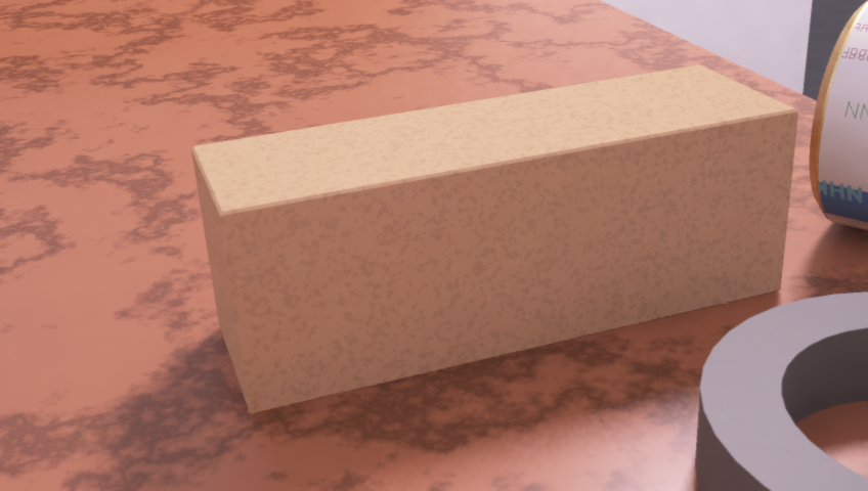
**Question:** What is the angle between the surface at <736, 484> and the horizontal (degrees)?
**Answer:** Approx. 90°

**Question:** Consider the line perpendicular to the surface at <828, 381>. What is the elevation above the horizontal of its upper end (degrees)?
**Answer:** Approx. 0°

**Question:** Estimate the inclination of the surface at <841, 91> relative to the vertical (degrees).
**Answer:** Approx. 25°

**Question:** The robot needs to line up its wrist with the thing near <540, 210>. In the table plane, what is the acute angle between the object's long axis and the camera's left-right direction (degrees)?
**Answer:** Approx. 19°

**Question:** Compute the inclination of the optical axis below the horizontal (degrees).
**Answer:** Approx. 26°

